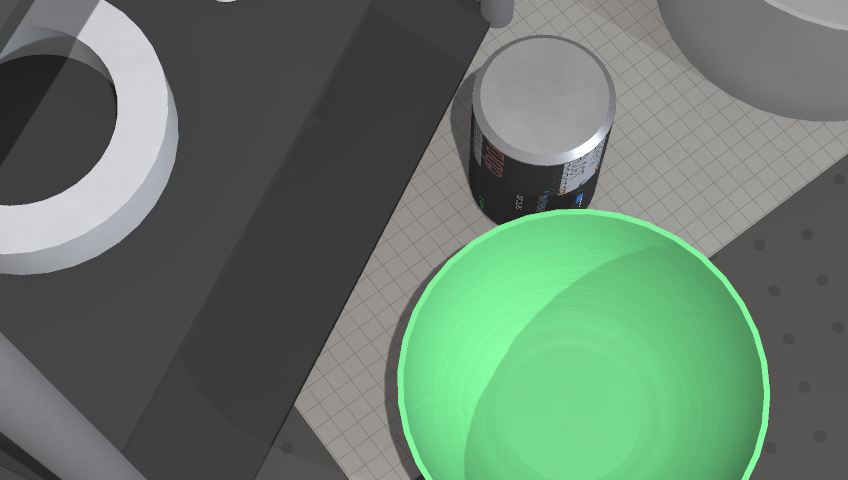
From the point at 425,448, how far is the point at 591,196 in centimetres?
18.1

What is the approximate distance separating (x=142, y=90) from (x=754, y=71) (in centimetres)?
39.7

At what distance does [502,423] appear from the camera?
2.620ft

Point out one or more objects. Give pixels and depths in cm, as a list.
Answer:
- can (539, 127): 74.3 cm

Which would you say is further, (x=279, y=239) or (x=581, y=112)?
(x=279, y=239)

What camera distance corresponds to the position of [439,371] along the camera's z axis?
30.81 inches

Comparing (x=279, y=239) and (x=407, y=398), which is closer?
(x=407, y=398)

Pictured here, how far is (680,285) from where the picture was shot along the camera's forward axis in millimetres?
782

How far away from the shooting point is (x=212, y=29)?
0.603 m

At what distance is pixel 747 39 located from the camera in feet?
2.638

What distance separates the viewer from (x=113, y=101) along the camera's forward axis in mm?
593

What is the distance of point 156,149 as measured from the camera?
1.834 ft

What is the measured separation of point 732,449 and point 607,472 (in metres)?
0.073

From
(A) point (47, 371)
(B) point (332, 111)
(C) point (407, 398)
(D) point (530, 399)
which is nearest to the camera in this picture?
(A) point (47, 371)

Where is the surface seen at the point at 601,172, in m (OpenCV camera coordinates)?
(0.103, -0.039, 0.853)

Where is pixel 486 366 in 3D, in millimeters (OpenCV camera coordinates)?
(34, 69, 805)

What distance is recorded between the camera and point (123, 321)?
0.561m

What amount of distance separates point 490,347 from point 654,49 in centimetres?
21.5
